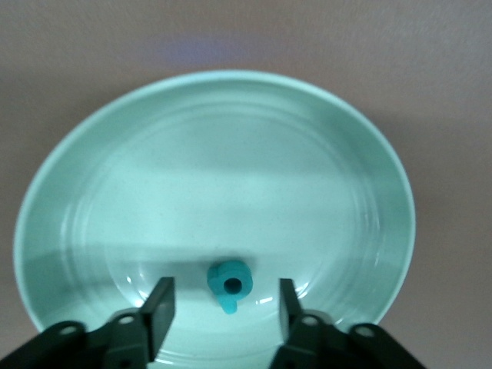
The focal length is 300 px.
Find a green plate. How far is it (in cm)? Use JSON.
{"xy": [360, 153], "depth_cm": 14.6}
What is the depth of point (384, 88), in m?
0.152
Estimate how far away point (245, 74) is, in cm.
11.4
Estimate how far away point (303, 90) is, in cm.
11.7
